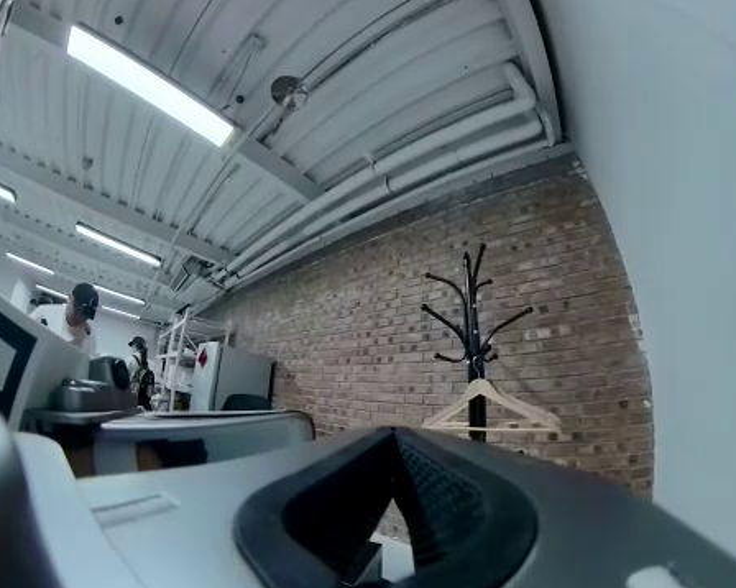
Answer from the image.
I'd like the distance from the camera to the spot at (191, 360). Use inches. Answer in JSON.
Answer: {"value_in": 115.5}
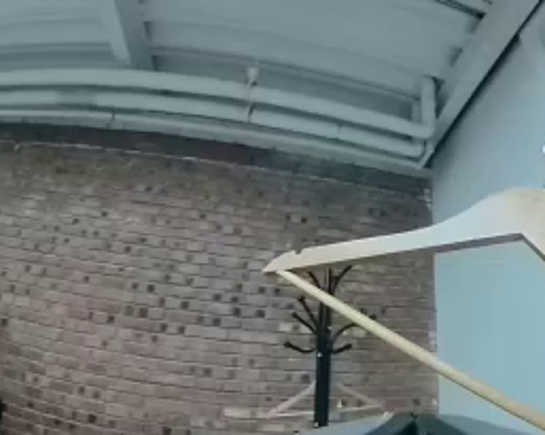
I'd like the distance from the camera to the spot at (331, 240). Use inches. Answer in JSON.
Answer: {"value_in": 66.9}
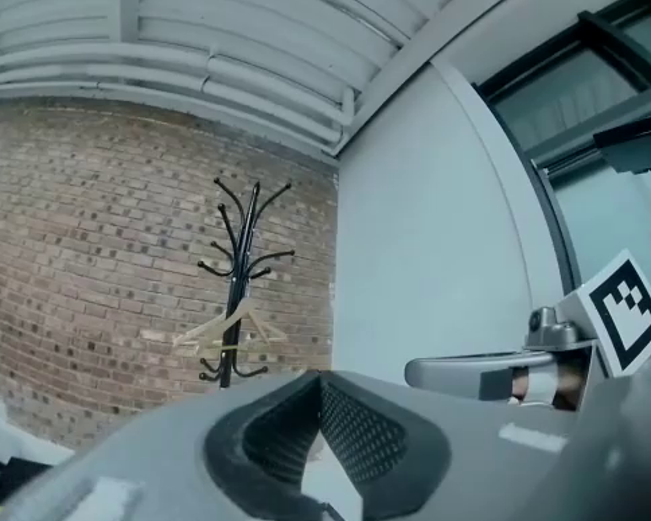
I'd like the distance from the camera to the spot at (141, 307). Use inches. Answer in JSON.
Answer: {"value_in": 28.6}
